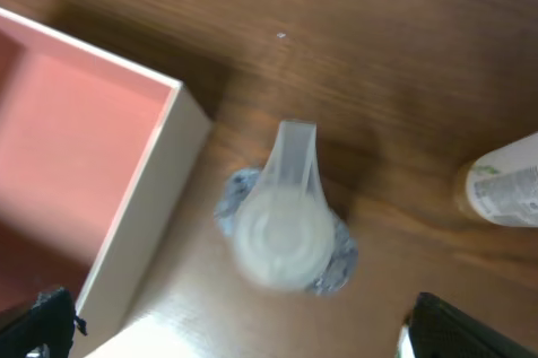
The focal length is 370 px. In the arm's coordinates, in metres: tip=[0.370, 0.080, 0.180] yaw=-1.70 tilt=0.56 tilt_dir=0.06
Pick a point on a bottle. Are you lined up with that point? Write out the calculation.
Bottle: pixel (530, 186)
Where the gripper would land: (267, 261)
Offset right in the image ≈ 0.136 m
Offset up in the image ≈ 0.047 m
Image right, in the arm's axes = (cos(yaw), sin(yaw)) = (cos(-1.70), sin(-1.70)) = (-0.129, -0.992)
Image up, in the arm's axes = (-sin(yaw), cos(yaw)) = (0.992, -0.129)
Move = offset right · image right + offset up · image up = 0.136 · (-0.129, -0.992) + 0.047 · (0.992, -0.129) = (0.029, -0.141) m
Goal = tip + move = (0.370, 0.080) + (0.029, -0.141) = (0.399, -0.061) m
Distance to move = √(0.029² + (-0.141)²) = 0.144 m
Lined up (within 0.02 m)? 0.144 ≥ 0.02, so no
